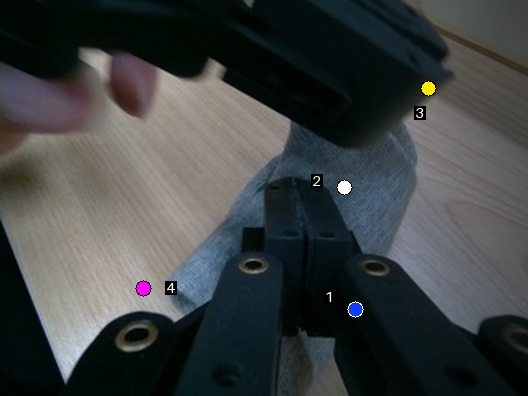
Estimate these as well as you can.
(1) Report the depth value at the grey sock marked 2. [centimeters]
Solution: 11.0
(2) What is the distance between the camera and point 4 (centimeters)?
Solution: 12.4
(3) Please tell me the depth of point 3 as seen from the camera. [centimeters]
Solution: 6.9
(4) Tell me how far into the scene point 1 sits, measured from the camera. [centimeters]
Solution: 6.4
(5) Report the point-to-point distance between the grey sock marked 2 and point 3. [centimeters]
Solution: 4.5
